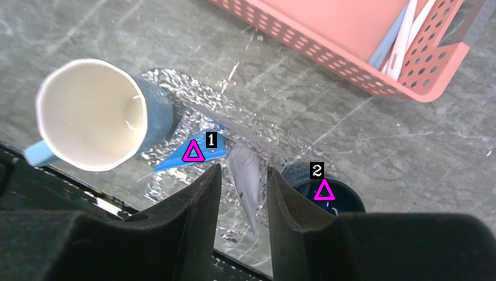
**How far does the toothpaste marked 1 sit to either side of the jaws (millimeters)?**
left: 33 mm

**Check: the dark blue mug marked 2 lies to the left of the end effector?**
no

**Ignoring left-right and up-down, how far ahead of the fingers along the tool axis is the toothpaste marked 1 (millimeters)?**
20 mm

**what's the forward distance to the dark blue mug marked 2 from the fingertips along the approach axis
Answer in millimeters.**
64 mm

